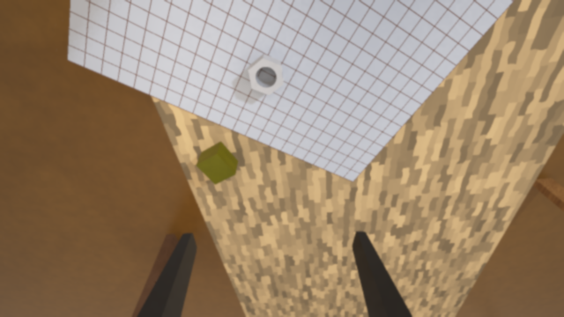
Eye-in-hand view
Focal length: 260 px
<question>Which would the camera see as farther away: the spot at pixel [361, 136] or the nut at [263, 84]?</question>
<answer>the spot at pixel [361, 136]</answer>
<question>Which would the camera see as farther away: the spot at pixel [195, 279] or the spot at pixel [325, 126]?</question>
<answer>the spot at pixel [195, 279]</answer>
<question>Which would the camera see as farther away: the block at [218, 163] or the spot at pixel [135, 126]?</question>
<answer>the spot at pixel [135, 126]</answer>
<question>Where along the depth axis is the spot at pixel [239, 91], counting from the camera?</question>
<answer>338 millimetres</answer>
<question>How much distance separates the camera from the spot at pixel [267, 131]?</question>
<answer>374 millimetres</answer>
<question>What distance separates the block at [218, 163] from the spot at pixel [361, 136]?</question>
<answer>210 millimetres</answer>
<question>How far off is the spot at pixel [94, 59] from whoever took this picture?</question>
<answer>313 millimetres</answer>
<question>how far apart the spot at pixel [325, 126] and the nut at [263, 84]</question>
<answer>107 millimetres</answer>
